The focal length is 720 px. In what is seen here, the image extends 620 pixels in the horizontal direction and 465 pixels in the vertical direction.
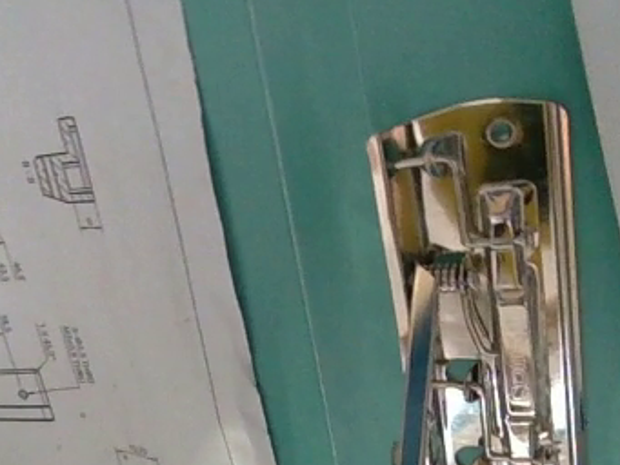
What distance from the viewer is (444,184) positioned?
137mm

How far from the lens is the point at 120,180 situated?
170 millimetres

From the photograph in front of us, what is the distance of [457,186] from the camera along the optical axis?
0.137 metres

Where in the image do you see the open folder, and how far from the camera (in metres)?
(335, 53), 0.148 metres

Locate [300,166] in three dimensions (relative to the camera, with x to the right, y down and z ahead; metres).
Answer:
(-0.002, -0.014, 0.157)

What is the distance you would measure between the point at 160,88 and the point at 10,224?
6.0 centimetres

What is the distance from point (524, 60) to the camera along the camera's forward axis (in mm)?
140

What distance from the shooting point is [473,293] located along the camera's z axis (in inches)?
5.52

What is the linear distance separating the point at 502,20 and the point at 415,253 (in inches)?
1.79

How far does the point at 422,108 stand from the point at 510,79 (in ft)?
0.055

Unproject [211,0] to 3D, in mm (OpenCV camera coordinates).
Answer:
(-21, -49, 151)

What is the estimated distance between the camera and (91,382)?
0.628 ft

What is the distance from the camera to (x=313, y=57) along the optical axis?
149mm

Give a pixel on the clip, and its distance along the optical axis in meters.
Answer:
(490, 307), 0.140 meters

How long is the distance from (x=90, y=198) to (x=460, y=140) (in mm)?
91

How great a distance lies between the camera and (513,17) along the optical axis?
5.41 inches
